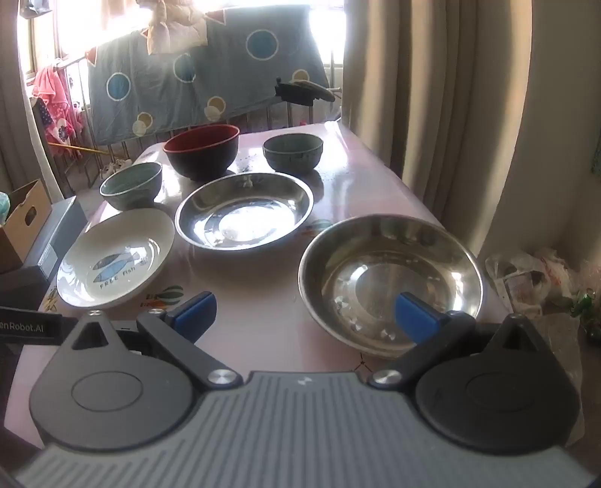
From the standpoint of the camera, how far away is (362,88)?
814 mm

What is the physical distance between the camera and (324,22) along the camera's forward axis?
60.23 inches

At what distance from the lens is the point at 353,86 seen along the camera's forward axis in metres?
0.82

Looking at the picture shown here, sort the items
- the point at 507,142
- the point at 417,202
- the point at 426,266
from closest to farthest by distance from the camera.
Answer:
the point at 426,266 < the point at 417,202 < the point at 507,142

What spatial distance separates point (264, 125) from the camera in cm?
189.5

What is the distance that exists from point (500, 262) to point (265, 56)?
5.819 feet

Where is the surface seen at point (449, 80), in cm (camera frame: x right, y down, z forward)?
(46.0, -50.5, 70.8)

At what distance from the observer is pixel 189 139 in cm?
54.6

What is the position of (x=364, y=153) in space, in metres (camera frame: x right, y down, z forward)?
(0.136, -0.199, 0.624)

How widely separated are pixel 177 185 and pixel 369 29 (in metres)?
0.74

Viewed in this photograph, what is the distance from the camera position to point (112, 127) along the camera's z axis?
1725mm

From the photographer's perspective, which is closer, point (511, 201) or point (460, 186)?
point (511, 201)

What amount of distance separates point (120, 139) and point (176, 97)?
0.55 metres

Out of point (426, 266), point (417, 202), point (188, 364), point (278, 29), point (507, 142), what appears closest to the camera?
point (188, 364)

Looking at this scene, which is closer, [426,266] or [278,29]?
[426,266]

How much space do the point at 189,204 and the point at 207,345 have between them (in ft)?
0.75

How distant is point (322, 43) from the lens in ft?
5.30

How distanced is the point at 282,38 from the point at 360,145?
1.39 meters

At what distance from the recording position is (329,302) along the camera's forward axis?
10.42 inches

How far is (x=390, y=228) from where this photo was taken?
32.6 centimetres

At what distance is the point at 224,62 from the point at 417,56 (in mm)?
1409

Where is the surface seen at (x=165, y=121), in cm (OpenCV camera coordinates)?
(-101.6, -84.8, 172.1)
